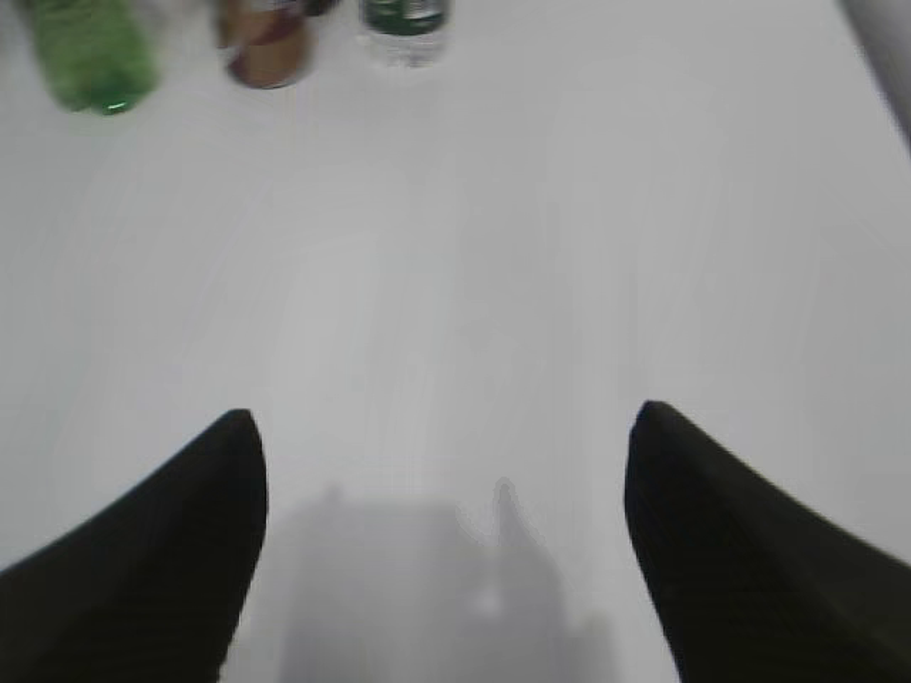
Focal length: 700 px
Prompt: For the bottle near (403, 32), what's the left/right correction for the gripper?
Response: 20 mm to the left

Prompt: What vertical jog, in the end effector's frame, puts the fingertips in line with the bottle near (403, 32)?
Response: 56 mm up

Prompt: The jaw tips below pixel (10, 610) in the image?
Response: no

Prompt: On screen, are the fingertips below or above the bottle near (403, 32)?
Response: below

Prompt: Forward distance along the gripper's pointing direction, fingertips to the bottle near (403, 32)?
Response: 314 mm

